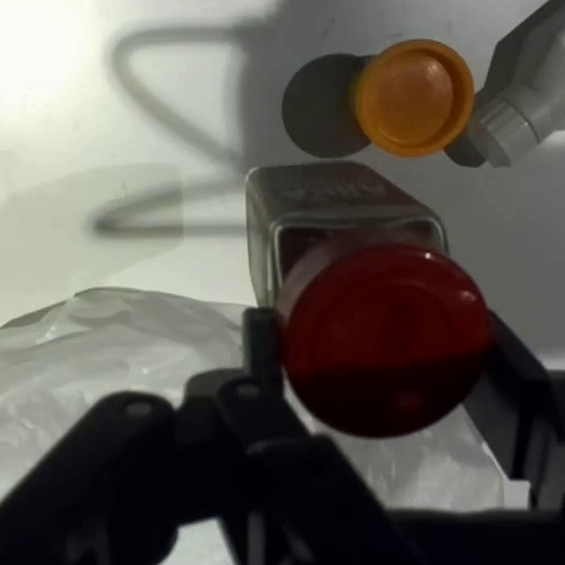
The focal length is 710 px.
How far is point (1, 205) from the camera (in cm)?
36.8
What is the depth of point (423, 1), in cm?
35.1
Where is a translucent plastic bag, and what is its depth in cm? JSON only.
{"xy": [119, 340], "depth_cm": 33.4}
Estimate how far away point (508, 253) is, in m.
0.402
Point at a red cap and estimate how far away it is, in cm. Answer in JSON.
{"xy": [383, 311], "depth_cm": 15.0}
